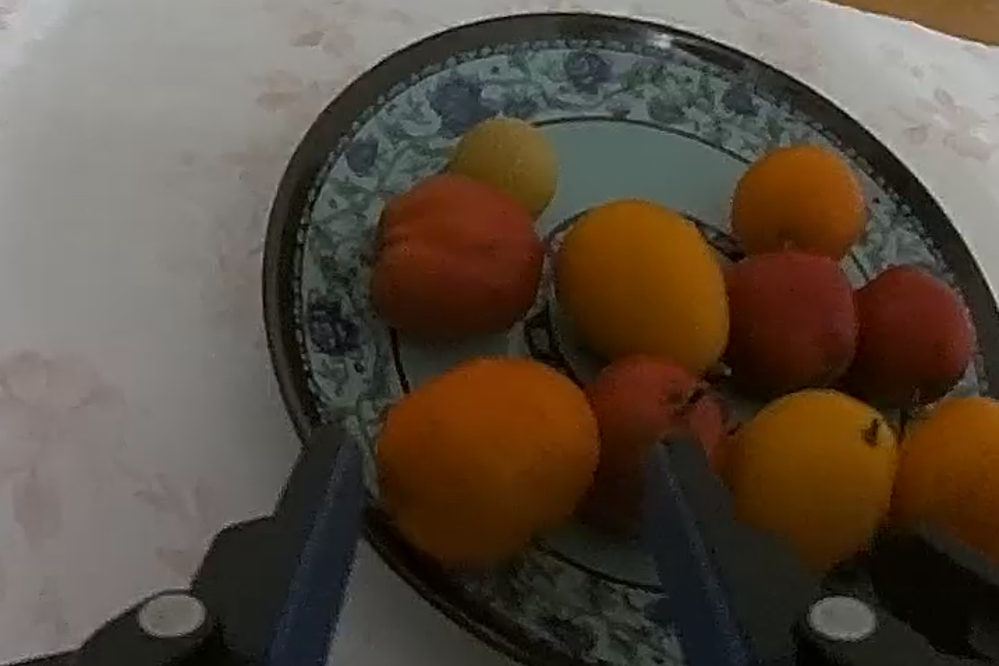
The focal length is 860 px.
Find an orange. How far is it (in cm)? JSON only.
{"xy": [482, 454], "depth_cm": 11.8}
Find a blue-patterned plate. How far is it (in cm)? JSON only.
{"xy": [645, 109], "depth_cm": 22.7}
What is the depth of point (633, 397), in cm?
13.9
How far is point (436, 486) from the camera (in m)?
0.118
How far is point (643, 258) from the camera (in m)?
0.159
